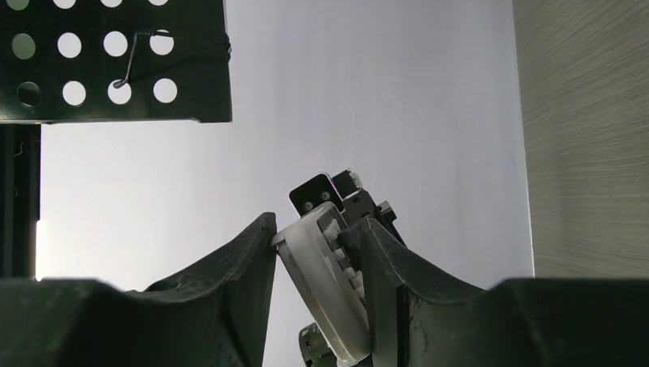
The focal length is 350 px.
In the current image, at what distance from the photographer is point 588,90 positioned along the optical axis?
45.4 cm

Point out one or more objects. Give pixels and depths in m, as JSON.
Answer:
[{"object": "remote", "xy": [328, 298], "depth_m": 0.116}]

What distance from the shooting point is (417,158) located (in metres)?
0.695

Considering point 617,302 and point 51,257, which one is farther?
point 51,257

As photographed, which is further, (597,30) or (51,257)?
(51,257)

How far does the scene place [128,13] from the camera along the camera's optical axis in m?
0.306

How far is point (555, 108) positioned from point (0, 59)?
677mm

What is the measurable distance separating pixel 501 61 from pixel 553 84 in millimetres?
203

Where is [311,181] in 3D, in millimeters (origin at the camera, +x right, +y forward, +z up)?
(-12, 319, 2)

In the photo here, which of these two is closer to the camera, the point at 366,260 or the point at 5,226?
the point at 366,260

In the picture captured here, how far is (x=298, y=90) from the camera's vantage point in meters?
0.708

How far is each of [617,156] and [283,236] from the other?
47.1cm

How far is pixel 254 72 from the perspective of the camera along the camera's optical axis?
28.01 inches

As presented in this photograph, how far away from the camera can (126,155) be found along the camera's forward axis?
70.6 cm

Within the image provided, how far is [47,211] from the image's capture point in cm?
70.1

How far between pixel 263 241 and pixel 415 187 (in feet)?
1.998

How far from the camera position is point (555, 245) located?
533 millimetres

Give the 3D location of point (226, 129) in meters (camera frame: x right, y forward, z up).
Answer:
(-0.198, 0.706, 0.108)
